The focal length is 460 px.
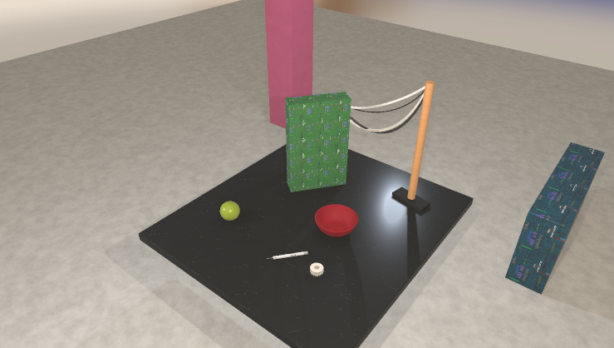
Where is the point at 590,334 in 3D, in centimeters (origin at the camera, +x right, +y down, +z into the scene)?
(121.9, 68.8, 193.9)

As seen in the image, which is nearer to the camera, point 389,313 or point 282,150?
point 282,150

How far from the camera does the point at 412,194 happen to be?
149.4cm

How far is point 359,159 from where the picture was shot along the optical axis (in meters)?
1.74

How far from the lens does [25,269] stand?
2247mm

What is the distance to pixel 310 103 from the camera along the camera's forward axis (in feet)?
4.57

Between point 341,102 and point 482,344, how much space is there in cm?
122.4

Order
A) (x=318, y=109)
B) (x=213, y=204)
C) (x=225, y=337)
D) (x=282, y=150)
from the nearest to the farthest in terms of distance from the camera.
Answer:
(x=318, y=109) < (x=213, y=204) < (x=282, y=150) < (x=225, y=337)

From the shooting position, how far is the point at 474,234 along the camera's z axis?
2465mm

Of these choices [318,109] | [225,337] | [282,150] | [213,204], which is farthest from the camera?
[225,337]

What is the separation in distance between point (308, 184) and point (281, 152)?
26.6 cm

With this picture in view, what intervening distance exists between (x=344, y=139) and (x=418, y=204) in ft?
1.06

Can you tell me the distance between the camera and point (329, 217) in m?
1.43

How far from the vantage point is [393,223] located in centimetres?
142.9

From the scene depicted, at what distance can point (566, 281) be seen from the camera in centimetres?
218.5

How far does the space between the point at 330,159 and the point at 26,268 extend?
5.572 feet

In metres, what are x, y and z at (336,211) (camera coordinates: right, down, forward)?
(0.094, 0.119, 1.435)

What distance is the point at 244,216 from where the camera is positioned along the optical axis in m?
1.46

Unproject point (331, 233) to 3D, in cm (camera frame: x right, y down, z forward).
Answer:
(7.3, 17.4, 133.0)

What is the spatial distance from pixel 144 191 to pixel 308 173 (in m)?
1.59

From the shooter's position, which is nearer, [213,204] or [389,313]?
[213,204]

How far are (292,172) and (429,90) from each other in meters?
0.52
